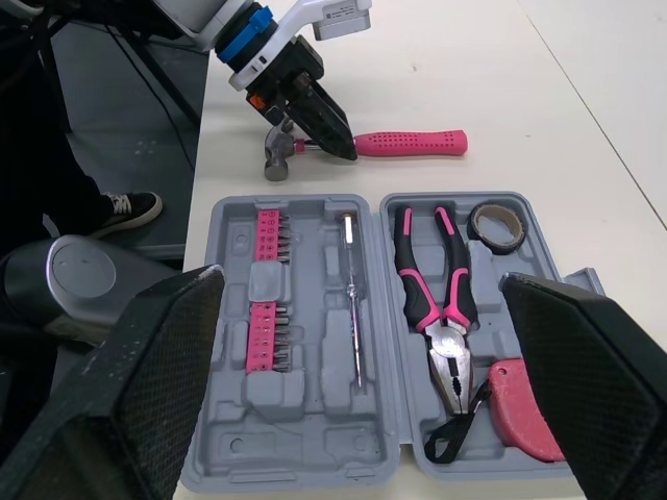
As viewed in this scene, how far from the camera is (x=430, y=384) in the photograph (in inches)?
9.64

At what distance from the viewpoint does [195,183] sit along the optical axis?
35.1 centimetres

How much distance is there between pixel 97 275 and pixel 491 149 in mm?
379

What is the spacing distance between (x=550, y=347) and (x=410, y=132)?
0.32 metres

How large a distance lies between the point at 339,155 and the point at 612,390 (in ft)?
1.04

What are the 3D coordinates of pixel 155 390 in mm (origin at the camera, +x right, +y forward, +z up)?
(-27, 64, -21)

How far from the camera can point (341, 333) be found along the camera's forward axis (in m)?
0.26

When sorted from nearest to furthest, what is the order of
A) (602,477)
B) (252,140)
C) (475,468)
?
1. (602,477)
2. (475,468)
3. (252,140)

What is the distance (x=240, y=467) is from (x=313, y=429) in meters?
0.04

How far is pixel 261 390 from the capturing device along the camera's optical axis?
0.24 m

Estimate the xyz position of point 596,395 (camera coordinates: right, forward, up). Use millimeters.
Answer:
(44, 67, -24)

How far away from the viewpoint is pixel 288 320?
0.870 feet

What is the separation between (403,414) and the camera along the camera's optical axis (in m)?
0.23

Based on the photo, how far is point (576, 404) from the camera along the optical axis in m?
0.07

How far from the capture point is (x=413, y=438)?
0.742ft

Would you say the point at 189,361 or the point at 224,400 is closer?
the point at 189,361

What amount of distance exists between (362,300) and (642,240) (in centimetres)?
24.4

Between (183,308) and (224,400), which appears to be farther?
(224,400)

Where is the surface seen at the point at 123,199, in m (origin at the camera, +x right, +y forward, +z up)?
(-0.601, 1.181, 0.157)

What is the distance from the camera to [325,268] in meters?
0.29

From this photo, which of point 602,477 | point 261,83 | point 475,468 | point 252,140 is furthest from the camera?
point 252,140

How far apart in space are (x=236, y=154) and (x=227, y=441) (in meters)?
0.24

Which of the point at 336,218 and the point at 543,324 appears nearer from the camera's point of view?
the point at 543,324
